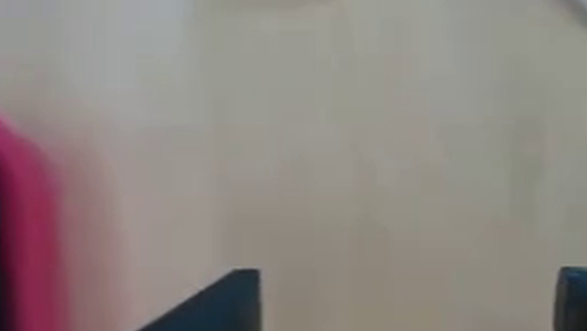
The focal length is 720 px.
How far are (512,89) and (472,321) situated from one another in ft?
0.245

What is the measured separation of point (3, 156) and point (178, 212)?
5.6cm

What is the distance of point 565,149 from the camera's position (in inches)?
8.92

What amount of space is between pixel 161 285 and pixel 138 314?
0.011m

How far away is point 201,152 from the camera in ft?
0.749

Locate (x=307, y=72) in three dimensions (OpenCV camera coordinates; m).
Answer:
(0.005, -0.030, 0.232)

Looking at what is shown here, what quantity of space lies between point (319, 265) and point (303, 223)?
1.4 centimetres

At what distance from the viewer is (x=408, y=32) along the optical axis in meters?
0.234

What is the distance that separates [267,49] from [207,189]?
49mm

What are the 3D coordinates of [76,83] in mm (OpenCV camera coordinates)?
(-69, -26, 233)

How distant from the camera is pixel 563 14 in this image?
0.233 meters

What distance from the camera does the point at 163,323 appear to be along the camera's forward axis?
0.282ft

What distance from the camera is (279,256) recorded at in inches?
8.77

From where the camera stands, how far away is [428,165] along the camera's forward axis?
0.226 m

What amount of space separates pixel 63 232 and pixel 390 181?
0.337 feet

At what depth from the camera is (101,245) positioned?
22.4cm

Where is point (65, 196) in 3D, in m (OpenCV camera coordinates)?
(-0.071, 0.010, 0.227)

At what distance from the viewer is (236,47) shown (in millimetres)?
234
